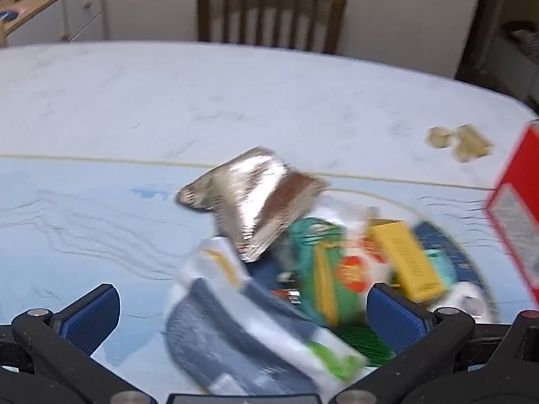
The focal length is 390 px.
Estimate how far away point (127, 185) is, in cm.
34.0
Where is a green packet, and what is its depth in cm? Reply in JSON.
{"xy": [325, 274], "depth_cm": 21.7}
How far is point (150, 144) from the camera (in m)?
0.387
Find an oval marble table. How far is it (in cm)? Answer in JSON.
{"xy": [145, 99], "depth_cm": 45.2}
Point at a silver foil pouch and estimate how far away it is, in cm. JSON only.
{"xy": [253, 208], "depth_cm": 28.6}
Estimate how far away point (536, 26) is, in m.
2.076
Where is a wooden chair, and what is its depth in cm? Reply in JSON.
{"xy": [271, 7], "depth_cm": 110.9}
